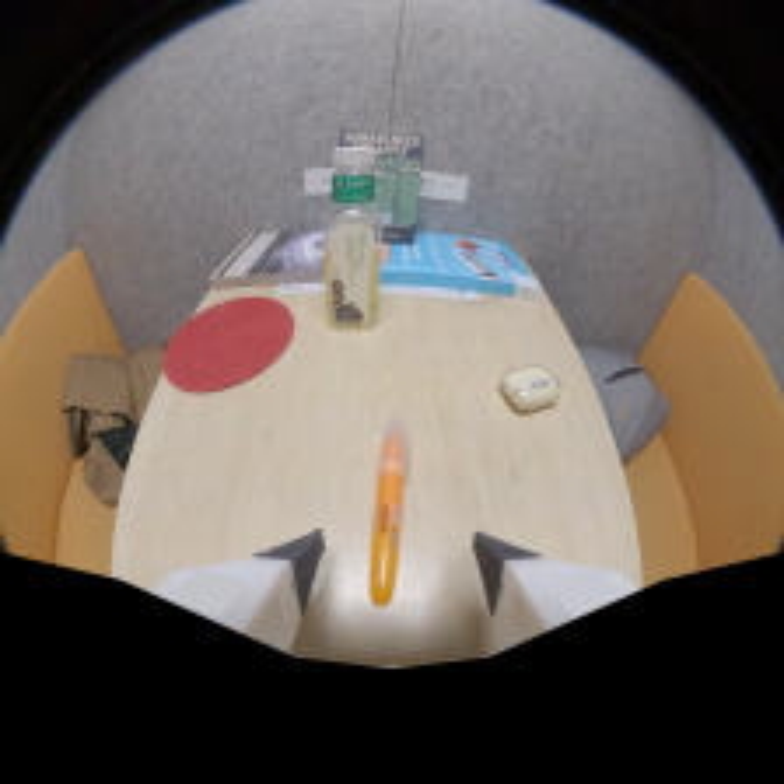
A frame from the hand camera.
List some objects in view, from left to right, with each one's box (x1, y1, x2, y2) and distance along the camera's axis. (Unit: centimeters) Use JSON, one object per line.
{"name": "red round coaster", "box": [164, 298, 294, 392], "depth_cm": 31.3}
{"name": "clear plastic bottle", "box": [326, 147, 385, 329], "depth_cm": 24.6}
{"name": "orange highlighter pen", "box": [371, 420, 410, 606], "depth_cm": 20.4}
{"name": "blue book", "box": [382, 231, 539, 298], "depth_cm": 43.0}
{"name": "white earbud case", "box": [500, 368, 560, 413], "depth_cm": 26.4}
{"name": "grey bag", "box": [578, 346, 672, 462], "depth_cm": 46.0}

